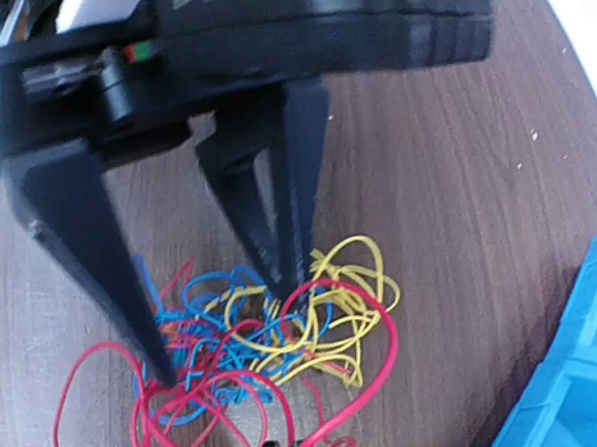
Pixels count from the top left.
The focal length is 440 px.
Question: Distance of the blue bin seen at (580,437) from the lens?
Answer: 0.297 meters

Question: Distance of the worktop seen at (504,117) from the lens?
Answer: 0.416 meters

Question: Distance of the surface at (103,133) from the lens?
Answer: 0.100 meters

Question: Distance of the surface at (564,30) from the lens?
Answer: 0.537 meters

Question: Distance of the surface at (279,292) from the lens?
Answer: 0.156 meters

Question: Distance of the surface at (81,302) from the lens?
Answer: 0.257 meters

